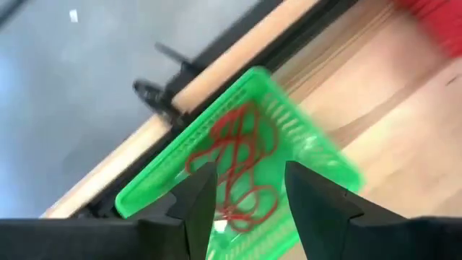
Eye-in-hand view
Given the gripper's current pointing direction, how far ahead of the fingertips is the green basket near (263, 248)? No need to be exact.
5 centimetres

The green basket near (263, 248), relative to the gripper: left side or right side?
right

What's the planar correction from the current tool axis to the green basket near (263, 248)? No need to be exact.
right 1 centimetre; down 9 centimetres

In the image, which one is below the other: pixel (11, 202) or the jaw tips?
pixel (11, 202)

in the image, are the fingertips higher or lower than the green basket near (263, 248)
higher

